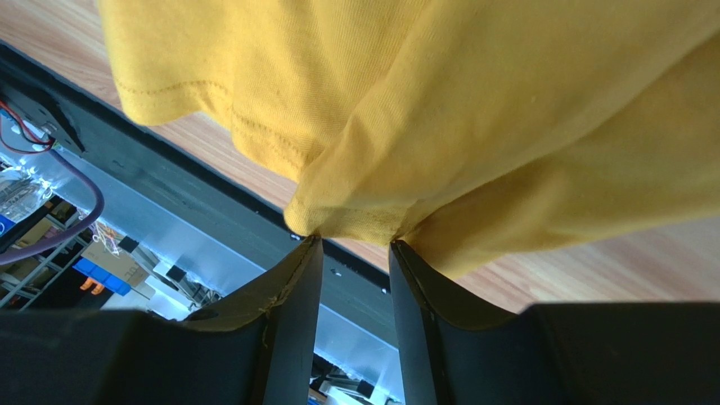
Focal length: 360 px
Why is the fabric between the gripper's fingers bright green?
It's yellow, not green.

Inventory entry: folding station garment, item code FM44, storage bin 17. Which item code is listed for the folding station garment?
The item code listed for the garment is FM44.

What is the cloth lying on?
A wood-grained surface.

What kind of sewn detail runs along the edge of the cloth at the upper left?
Stitching

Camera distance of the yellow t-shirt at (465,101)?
about 3.2 inches

